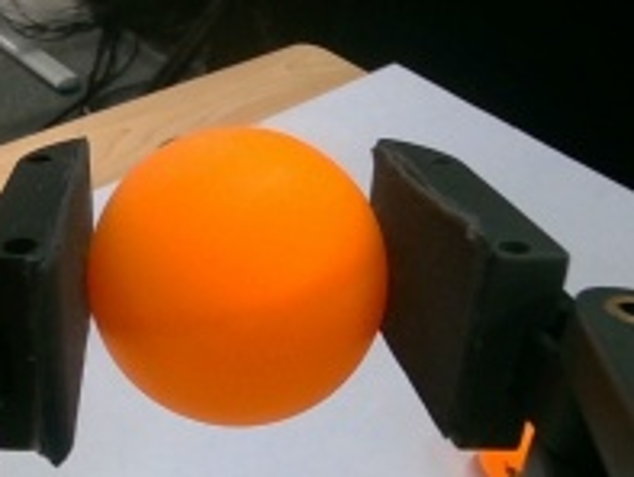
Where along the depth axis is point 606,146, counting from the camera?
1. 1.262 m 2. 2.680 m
1. 1.262 m
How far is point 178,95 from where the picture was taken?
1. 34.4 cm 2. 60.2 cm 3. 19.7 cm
2. 60.2 cm
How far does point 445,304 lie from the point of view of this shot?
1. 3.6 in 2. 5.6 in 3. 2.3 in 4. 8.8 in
1. 3.6 in
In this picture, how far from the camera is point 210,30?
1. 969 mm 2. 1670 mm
2. 1670 mm
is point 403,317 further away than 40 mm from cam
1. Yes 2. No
1. Yes
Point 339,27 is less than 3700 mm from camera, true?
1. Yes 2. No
1. Yes
